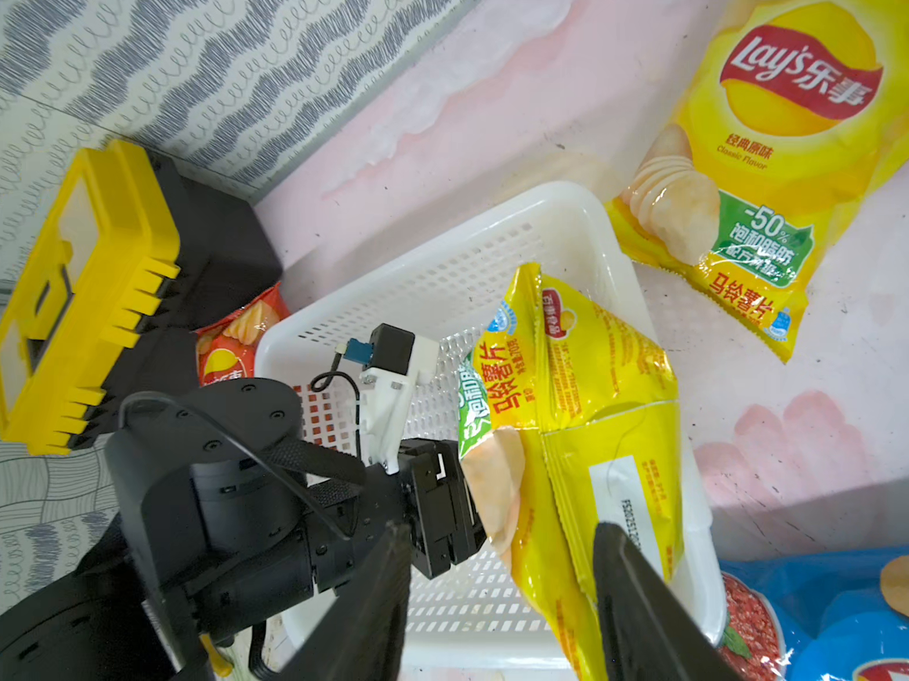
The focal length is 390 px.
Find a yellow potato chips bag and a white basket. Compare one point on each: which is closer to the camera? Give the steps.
Yellow potato chips bag: at (838, 70), depth: about 22.1 cm
White basket: at (436, 293), depth: about 33.8 cm
Depths: 22.1 < 33.8
Closer: yellow potato chips bag
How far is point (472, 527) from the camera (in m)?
0.24
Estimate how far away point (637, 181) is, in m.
0.27
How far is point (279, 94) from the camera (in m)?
0.48
